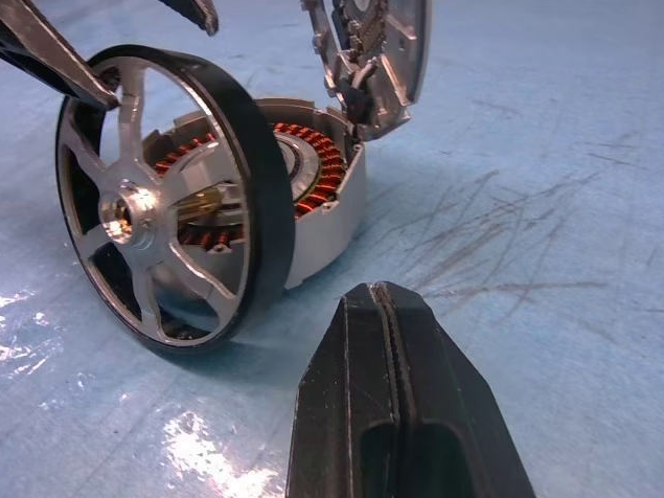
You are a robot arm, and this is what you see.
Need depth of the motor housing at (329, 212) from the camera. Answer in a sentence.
From where the picture was taken, the motor housing at (329, 212) is about 12.2cm away.
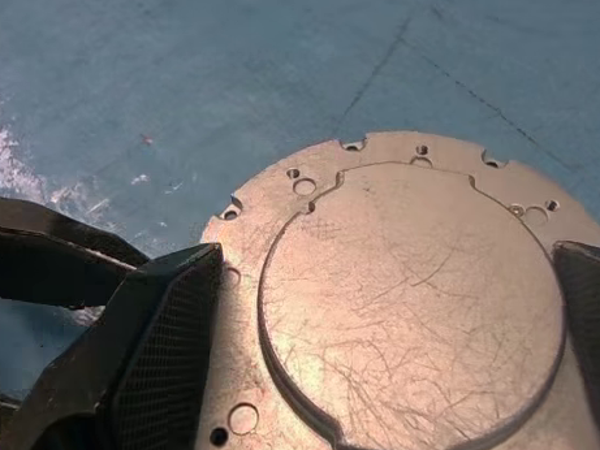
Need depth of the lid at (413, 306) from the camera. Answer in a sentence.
From where the picture was taken, the lid at (413, 306) is about 9.1cm away.
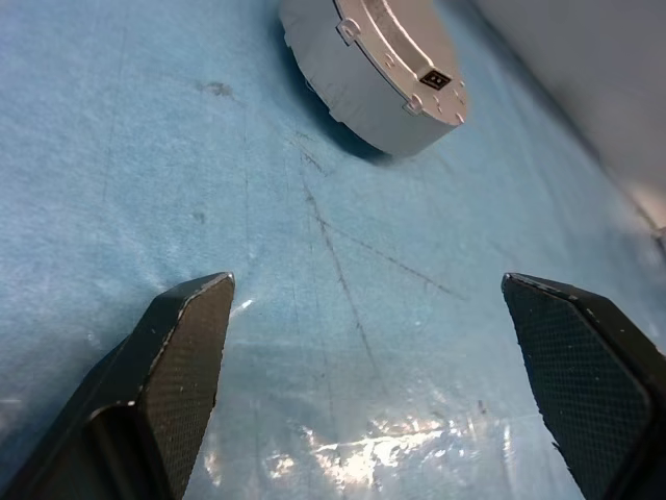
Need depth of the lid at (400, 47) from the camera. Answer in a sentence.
From where the picture was taken, the lid at (400, 47) is about 16.2cm away.
